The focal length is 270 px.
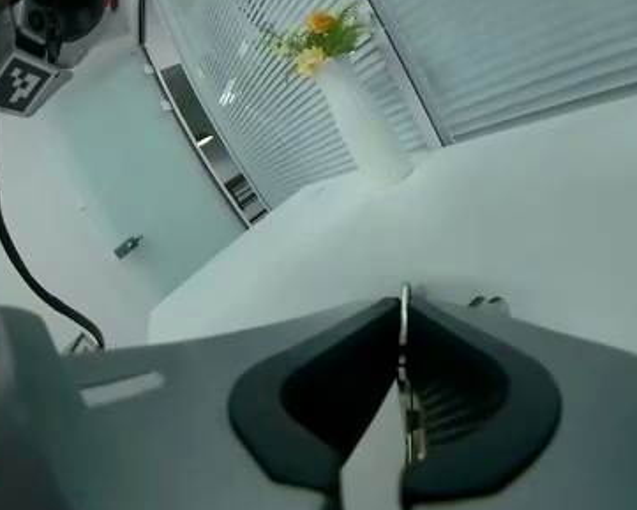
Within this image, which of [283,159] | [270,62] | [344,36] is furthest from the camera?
[283,159]

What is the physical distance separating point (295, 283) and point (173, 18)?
4.638 ft

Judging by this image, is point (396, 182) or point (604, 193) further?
point (396, 182)

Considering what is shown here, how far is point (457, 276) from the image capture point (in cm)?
20.0

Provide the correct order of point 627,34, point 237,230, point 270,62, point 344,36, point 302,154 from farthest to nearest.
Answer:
point 237,230 → point 302,154 → point 270,62 → point 344,36 → point 627,34

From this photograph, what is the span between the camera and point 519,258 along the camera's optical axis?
0.166 metres

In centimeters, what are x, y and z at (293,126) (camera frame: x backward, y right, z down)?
(-77.9, -9.3, -38.8)

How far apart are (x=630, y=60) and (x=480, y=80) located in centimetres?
23.5

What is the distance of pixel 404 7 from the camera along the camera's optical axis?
30.3cm

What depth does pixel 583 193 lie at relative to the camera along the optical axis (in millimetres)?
148

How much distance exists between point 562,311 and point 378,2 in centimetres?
52.3

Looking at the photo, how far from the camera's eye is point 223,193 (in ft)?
7.236

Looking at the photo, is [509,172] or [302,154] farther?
[302,154]

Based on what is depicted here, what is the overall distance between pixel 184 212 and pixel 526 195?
2.291 meters

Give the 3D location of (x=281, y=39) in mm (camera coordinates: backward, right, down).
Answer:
(-370, -87, -353)

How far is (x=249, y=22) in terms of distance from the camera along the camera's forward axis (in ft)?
1.979

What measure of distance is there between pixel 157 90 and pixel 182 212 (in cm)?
99.0

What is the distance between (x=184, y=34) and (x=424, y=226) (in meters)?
1.380

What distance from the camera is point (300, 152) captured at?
0.852 m

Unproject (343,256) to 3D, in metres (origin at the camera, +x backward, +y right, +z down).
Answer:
(-0.353, 0.031, 0.003)

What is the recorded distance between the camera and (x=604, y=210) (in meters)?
0.125

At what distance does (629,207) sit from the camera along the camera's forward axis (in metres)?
0.108

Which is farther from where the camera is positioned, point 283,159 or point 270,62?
point 283,159
